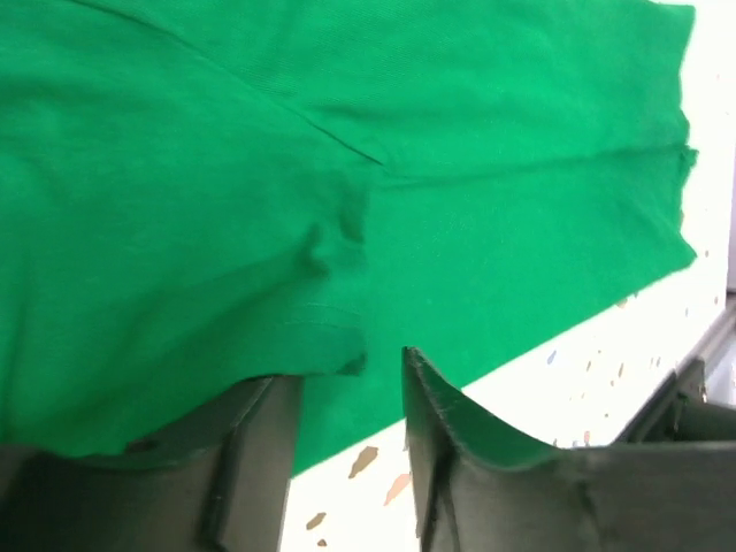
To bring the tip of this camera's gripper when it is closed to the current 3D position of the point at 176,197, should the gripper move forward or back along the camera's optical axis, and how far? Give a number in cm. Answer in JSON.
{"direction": "back", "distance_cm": 2.4}

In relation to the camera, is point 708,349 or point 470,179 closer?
point 470,179

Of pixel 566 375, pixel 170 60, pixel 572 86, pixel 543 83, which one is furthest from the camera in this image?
pixel 566 375

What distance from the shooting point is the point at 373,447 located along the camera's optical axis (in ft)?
0.672

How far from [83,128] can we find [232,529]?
0.096 meters

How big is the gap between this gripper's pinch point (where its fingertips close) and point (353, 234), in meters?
0.051

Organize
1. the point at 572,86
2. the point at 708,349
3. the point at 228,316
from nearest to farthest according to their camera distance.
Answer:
the point at 228,316 < the point at 572,86 < the point at 708,349

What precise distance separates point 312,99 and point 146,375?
100mm

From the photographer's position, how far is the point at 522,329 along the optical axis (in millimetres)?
269

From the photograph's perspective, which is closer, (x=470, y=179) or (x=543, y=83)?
(x=470, y=179)

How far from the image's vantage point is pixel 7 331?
104mm

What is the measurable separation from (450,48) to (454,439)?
0.165 m

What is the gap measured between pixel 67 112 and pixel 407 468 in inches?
7.81

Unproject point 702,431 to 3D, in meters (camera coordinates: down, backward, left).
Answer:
(0.149, -0.435, -0.320)

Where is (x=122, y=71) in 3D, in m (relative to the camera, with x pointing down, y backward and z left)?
(-0.050, -0.107, 0.061)

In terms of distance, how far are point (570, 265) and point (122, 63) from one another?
0.904 ft

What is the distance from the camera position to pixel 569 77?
10.26 inches

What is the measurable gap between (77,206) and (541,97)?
0.225 metres

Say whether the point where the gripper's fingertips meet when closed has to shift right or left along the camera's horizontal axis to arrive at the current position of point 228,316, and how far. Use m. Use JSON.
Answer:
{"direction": "left", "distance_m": 0.039}

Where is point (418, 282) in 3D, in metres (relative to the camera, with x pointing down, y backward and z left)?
(0.001, -0.205, -0.019)

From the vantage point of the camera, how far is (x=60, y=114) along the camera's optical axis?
0.103 m

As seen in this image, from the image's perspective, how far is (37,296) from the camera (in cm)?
10.7

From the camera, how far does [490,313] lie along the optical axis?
0.805ft

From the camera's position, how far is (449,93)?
19.1cm

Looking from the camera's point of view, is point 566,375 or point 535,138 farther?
point 566,375

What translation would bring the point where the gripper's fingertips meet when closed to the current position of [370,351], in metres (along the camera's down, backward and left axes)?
(0.006, -0.042, -0.006)

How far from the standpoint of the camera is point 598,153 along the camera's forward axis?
0.293 m
